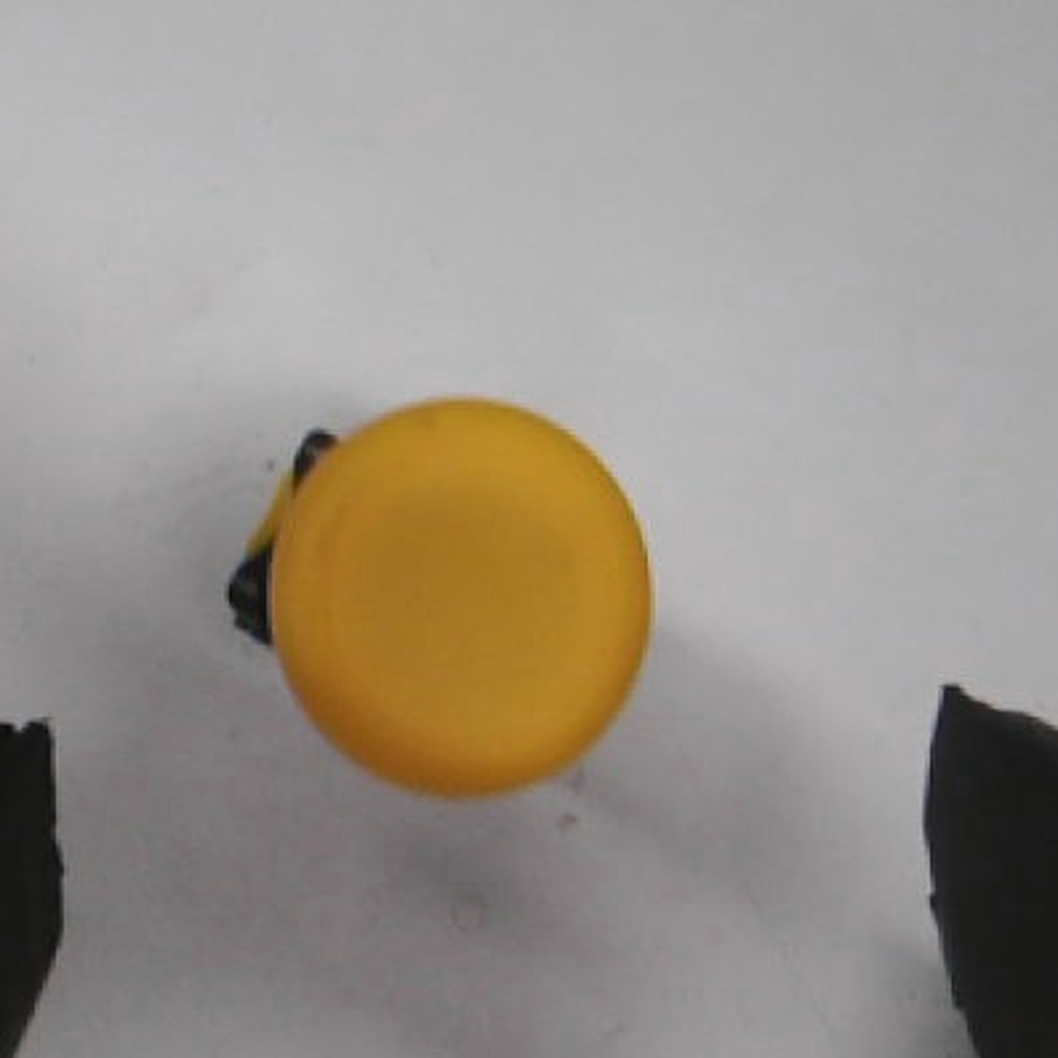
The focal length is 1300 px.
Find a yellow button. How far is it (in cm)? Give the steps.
Location: (467, 595)
Edges: (363, 765), (545, 418)
Apparent size = sqrt((545 - 363)^2 + (765 - 418)^2) = 392 px
Real size: about 3.9 cm
Depth = focal length * real size / apparent size = 1300 * 3.9 / 392 = 12.9 cm
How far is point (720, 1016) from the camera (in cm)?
20.8
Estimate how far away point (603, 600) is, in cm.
13.0
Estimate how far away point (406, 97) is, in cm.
20.8
